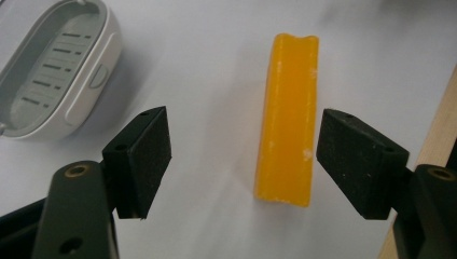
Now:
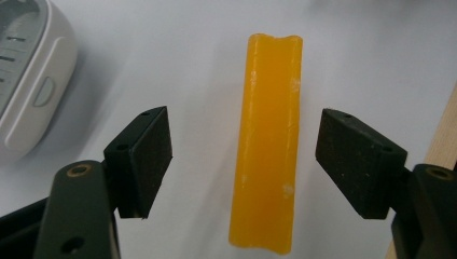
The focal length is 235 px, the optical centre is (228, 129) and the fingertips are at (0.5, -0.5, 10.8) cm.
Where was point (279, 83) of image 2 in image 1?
[300, 72]
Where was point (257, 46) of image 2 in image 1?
[281, 43]
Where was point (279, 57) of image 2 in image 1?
[300, 52]
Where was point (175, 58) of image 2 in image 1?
[203, 57]
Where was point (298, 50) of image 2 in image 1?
[315, 46]
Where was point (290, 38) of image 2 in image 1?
[309, 37]
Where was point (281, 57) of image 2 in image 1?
[302, 52]
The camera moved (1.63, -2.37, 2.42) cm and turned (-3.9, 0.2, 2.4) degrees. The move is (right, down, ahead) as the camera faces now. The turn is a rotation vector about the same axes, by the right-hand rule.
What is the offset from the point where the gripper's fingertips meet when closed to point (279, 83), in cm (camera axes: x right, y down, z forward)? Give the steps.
Same point in image 1: (300, 72)
Lens distortion: small
With the camera's turn undone = (300, 72) rotated by (3.9, -0.2, -2.4) degrees = (298, 52)
Shift in y = 52 - 83 = -31 px
Pixels from centre = 52 - 129 = -77 px
Depth = (focal length · move down - pixels from centre · move ahead) / shift = (235 · (-2.37) - (-77) · 2.42) / (-31) = (-556.95 - (-186.34)) / (-31) = -370.61 / (-31) = 12.0 cm
Right of the camera = (x - centre x) · depth / focal length = (279 - 228) · 12.0 / 235 = 2.6 cm
Down from the camera = (y - centre y) · depth / focal length = (83 - 129) · 12.0 / 235 = -2.3 cm
Offset = (right, down, depth) - fingertips = (2.6, -2.3, 12.0) - (0.5, -0.5, 10.8) = (2.1, -1.8, 1.2) cm
Is that point where the fingertips would close? no
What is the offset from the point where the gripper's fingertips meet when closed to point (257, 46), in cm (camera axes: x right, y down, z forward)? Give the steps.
Same point in image 1: (281, 43)
Lens distortion: small
With the camera's turn undone = (281, 43) rotated by (3.9, -0.2, -2.4) degrees = (278, 22)
Shift in y = 22 - 46 = -24 px
Pixels from centre = 22 - 129 = -107 px
Depth = (focal length · move down - pixels from centre · move ahead) / shift = (235 · (-2.37) - (-107) · 2.42) / (-24) = (-556.95 - (-258.94)) / (-24) = -298.01 / (-24) = 12.4 cm
Right of the camera = (x - centre x) · depth / focal length = (257 - 228) · 12.4 / 235 = 1.5 cm
Down from the camera = (y - centre y) · depth / focal length = (46 - 129) · 12.4 / 235 = -4.4 cm
Offset = (right, down, depth) - fingertips = (1.5, -4.4, 12.4) - (0.5, -0.5, 10.8) = (1.0, -3.9, 1.6) cm
Is that point where the fingertips would close? no
